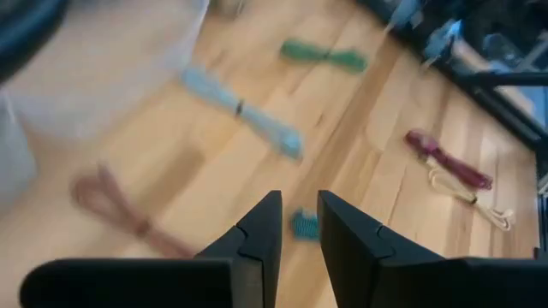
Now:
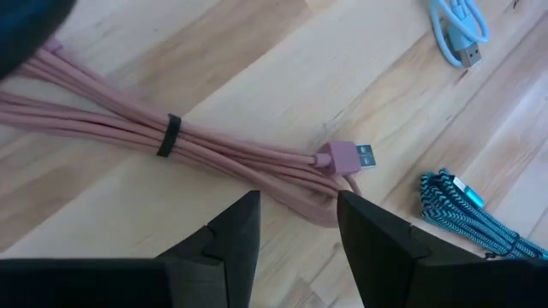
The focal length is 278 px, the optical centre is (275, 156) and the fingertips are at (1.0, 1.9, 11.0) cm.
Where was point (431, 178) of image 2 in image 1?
[296, 217]
